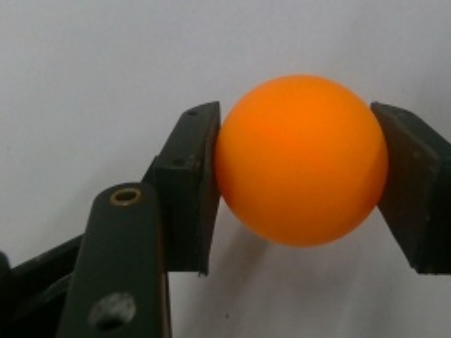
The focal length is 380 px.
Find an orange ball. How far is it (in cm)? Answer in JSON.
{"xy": [300, 148], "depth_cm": 6.8}
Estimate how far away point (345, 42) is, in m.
0.180
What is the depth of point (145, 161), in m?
0.139
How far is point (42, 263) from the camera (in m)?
0.064
